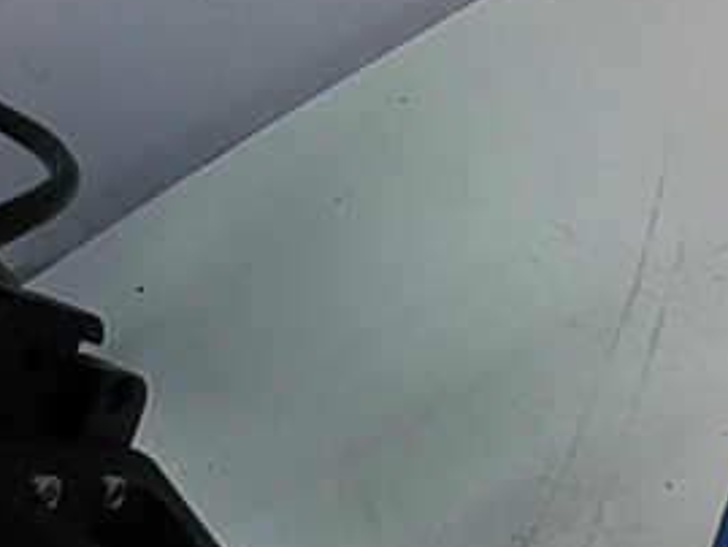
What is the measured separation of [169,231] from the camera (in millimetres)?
573

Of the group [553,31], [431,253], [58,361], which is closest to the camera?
[58,361]

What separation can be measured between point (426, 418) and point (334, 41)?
304 mm

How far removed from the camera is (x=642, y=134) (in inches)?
18.28

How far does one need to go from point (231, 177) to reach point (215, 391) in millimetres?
169

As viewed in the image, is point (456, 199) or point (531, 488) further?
point (456, 199)

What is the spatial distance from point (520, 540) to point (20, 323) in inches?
9.47

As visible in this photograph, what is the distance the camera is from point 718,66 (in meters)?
0.476

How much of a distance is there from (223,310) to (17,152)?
0.619 ft

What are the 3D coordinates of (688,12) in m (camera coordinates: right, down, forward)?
(0.192, -0.155, 0.516)

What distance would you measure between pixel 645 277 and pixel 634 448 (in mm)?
87

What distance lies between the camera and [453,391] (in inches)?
16.00

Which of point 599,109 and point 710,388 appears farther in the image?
point 599,109

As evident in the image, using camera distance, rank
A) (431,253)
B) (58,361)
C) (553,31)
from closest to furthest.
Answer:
(58,361) → (431,253) → (553,31)

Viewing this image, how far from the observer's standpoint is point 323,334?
18.13 inches

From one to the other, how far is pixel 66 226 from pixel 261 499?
0.292 meters

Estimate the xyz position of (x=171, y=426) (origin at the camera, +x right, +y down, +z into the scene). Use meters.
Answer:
(-0.098, 0.077, 0.462)

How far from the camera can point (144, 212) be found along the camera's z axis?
0.597 metres

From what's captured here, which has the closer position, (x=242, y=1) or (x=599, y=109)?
(x=599, y=109)

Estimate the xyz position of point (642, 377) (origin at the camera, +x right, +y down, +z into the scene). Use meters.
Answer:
(0.115, 0.042, 0.372)

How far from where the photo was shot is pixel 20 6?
518mm

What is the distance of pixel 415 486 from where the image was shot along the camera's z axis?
1.251 ft

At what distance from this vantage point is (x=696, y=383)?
36.0 centimetres
